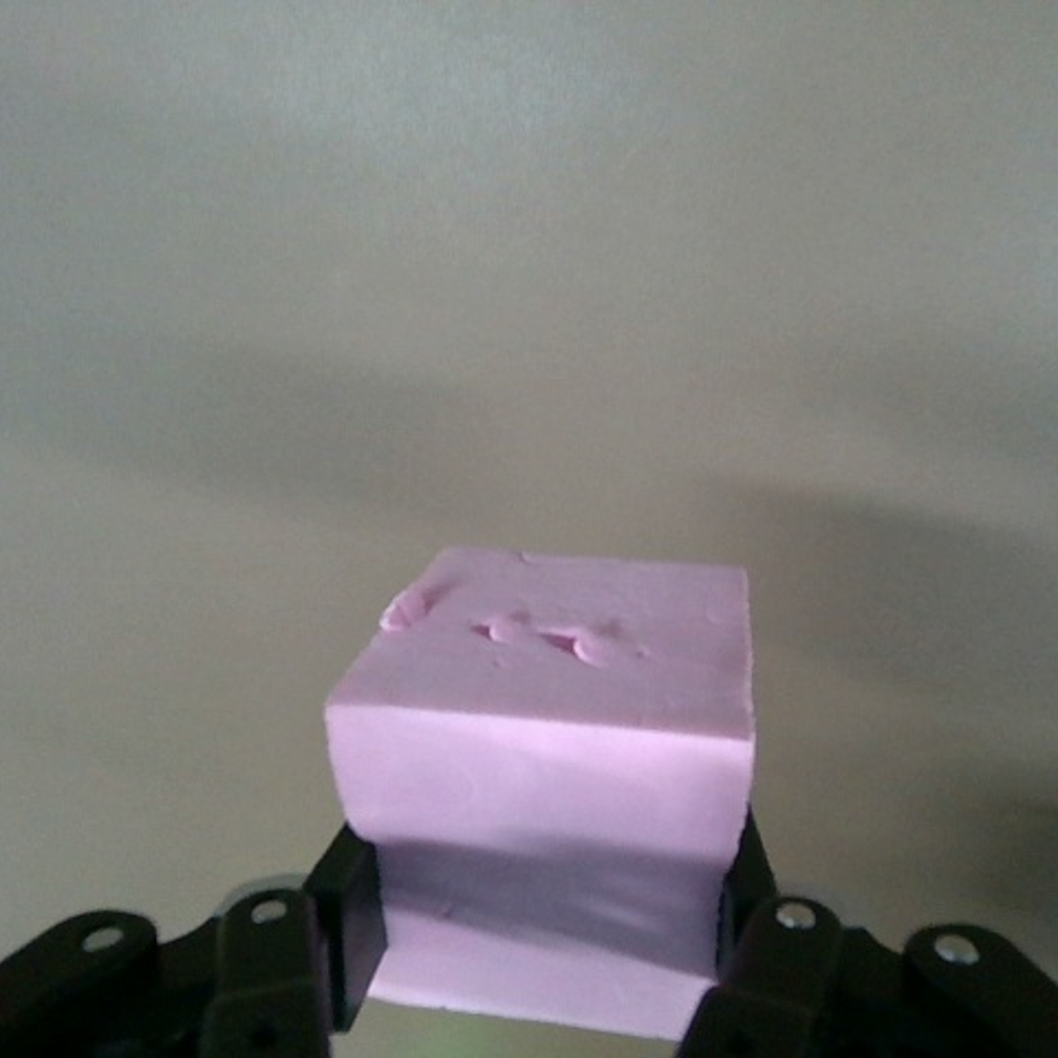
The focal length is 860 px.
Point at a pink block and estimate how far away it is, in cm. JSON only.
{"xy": [541, 726], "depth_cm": 11.8}
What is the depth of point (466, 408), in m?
0.359
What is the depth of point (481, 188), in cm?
32.7
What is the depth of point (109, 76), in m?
0.332
